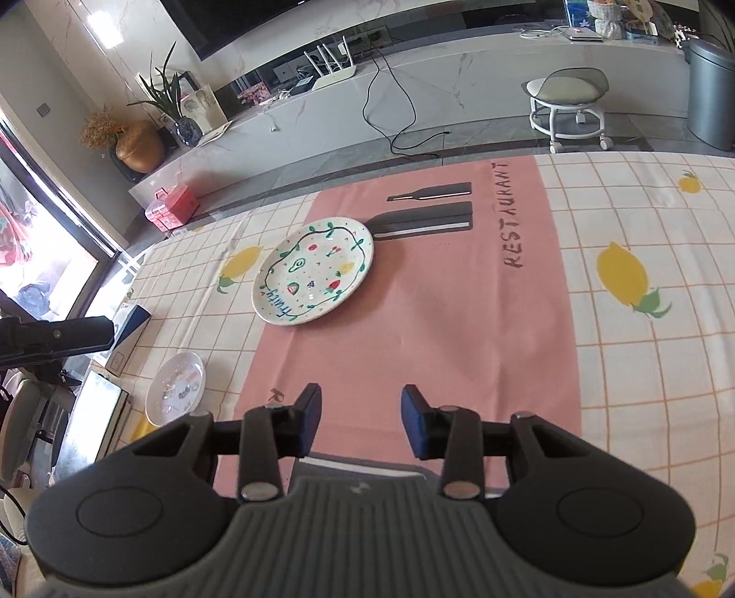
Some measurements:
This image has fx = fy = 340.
Would you say point column 112, row 303 is behind point column 475, row 462, depth-wise, from the camera's view? Reply YES or NO.
YES
Give me the range from the camera to point column 353, row 160. Report lengths in meters.
1.268 meters
what is distance of the plate at pixel column 313, row 271 to the camera
Report lengths in meters.
0.350 meters
